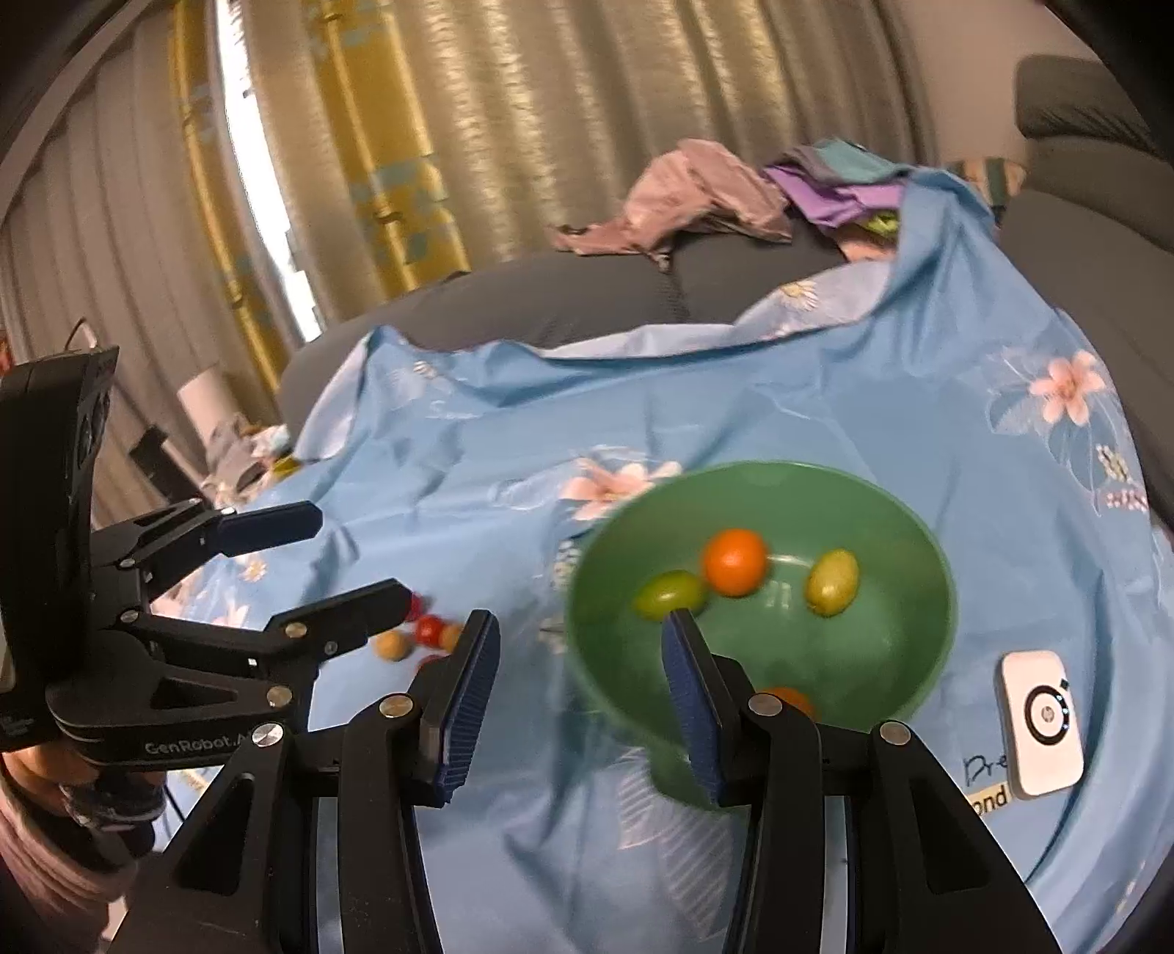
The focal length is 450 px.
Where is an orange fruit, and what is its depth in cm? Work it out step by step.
Position in the image: (735, 555)
Edges: (735, 528), (735, 596)
Size in the image = 596 - 528 = 68 px
Real size ≈ 4.4 cm
Distance from the camera = focal length × real size / size in the image = 450 × 4.4 / 68 = 29.1 cm
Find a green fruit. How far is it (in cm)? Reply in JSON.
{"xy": [833, 581], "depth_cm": 24.2}
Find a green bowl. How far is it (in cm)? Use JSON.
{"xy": [866, 664], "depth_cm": 21.2}
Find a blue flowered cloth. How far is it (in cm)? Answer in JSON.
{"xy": [536, 842], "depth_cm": 18.1}
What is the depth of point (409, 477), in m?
0.50
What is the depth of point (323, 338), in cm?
72.6
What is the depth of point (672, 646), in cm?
10.6
